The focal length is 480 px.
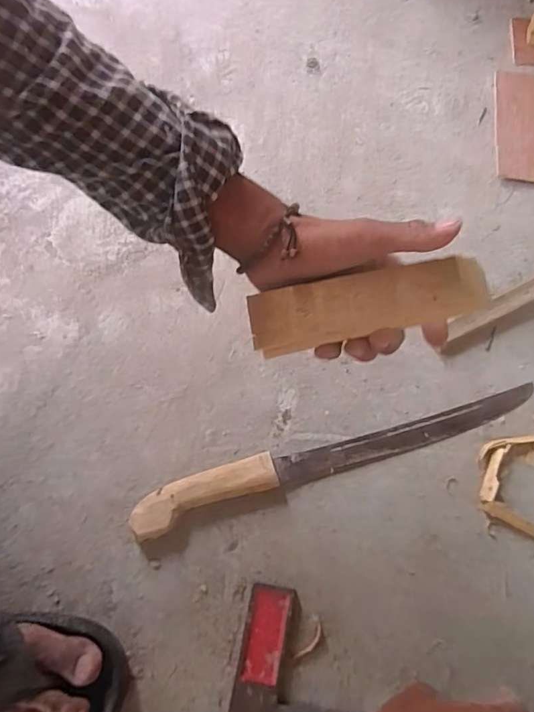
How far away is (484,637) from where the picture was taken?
18.49 inches

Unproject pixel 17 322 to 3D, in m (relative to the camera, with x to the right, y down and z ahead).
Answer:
(-0.299, -0.046, 0.605)

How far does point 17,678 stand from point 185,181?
0.45m

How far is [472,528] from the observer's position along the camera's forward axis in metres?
0.50

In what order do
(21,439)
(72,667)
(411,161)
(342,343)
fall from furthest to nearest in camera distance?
(411,161), (21,439), (72,667), (342,343)

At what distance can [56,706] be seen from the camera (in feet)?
1.50

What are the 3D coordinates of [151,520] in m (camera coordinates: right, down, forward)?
(-0.111, 0.157, 0.502)

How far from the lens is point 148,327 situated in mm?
592

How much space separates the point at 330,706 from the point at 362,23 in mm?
876

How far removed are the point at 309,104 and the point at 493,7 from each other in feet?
1.19

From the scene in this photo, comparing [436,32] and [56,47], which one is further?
[436,32]

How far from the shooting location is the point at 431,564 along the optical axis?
49.2cm

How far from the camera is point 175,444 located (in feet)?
1.79

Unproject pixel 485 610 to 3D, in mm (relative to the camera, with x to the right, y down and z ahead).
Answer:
(211, 239, 475)

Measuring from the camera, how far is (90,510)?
0.54 meters

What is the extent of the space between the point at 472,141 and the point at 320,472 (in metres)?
0.49

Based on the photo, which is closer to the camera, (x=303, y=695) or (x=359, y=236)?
(x=359, y=236)

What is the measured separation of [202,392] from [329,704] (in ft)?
1.03

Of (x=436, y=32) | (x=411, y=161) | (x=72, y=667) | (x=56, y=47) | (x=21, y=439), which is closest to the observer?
(x=56, y=47)

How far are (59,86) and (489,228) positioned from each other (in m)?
0.53

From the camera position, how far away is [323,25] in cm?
70.5

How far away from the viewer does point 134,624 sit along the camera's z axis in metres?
0.50

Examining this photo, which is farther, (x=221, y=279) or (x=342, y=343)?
(x=221, y=279)
